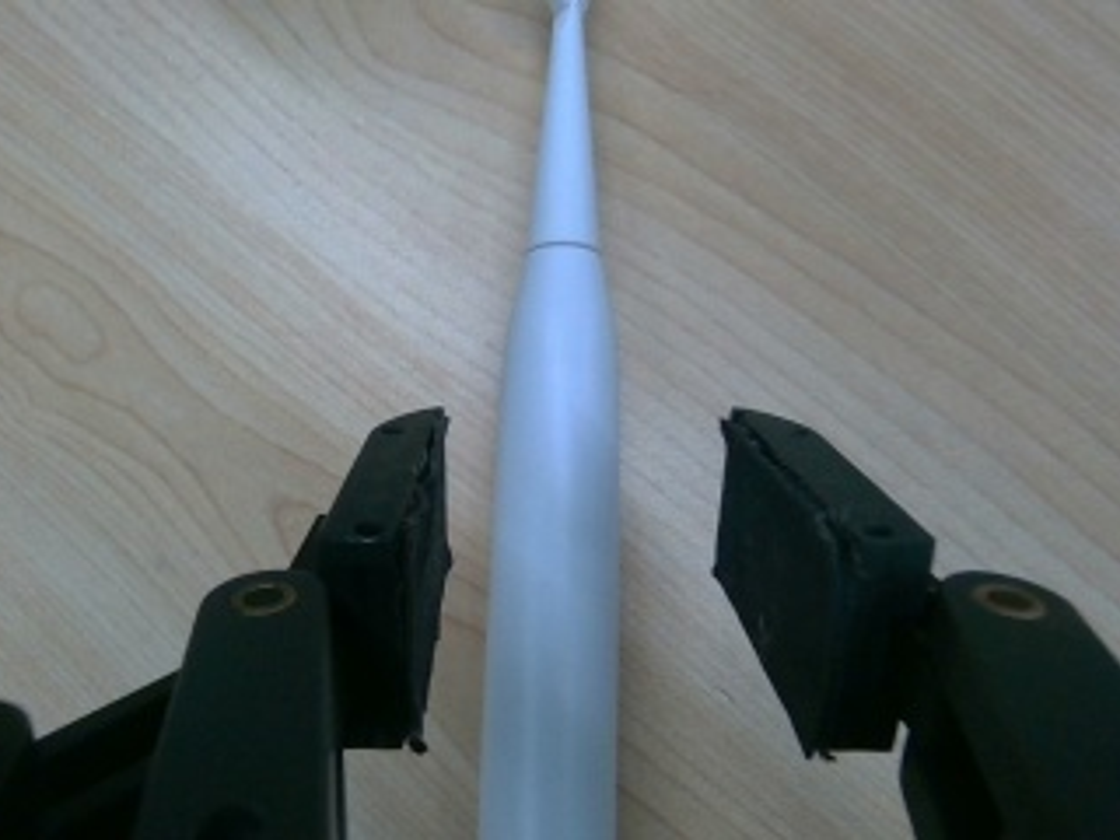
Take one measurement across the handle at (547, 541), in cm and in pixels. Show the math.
Physical size ≈ 2.3 cm
Edge pixels: (496, 541), (618, 543)
Size in the image = sqrt((618 - 496)^2 + (543 - 541)^2) = 122 px
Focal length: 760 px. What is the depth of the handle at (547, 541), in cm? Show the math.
Depth = focal length * physical size / size in the image = 760 * 2.3 / 122 = 14.3 cm
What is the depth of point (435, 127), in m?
0.178
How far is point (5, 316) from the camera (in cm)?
17.2
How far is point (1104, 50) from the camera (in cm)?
17.8
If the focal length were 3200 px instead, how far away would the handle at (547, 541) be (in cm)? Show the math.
Depth = focal length * physical size / size in the image = 3200 * 2.3 / 122 = 60.3 cm
